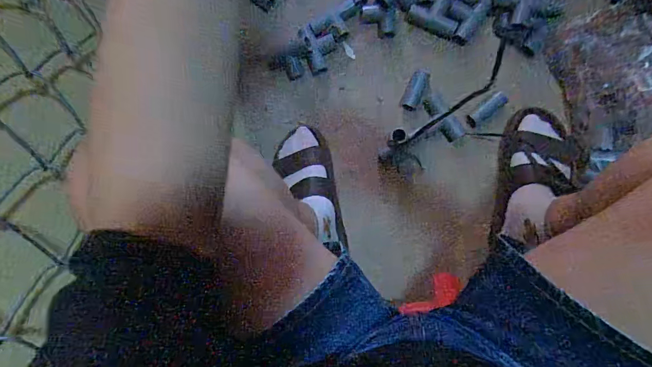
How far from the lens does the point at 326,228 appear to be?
23.20 inches

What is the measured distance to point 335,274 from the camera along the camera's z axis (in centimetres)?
38.9

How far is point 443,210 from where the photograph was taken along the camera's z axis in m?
0.669

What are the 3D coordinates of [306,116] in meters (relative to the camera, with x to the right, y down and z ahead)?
(-0.037, -0.126, 0.704)

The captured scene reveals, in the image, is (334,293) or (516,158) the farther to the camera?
(516,158)

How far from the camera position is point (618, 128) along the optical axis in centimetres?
54.6

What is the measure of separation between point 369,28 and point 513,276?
0.514 meters

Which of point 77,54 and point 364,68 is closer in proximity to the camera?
point 77,54

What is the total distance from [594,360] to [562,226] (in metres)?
0.210

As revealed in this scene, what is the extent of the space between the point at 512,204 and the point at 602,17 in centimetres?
31.9

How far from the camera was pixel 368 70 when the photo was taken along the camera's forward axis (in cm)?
70.7

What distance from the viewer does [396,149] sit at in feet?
2.247

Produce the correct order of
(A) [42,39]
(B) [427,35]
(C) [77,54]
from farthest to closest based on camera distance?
(B) [427,35] → (C) [77,54] → (A) [42,39]

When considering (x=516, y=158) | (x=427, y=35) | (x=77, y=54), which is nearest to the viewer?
(x=77, y=54)

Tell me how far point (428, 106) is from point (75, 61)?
0.522 metres

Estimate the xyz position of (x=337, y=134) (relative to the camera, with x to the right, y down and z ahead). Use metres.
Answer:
(0.021, -0.090, 0.689)

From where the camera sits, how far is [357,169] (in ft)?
2.275

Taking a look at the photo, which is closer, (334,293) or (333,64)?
(334,293)

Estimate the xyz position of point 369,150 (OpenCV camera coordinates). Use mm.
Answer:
(80, -61, 691)

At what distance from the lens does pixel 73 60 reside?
384 millimetres

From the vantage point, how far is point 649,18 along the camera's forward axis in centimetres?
53.0

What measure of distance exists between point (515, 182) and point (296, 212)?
36.0 cm

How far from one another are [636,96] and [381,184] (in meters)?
0.393
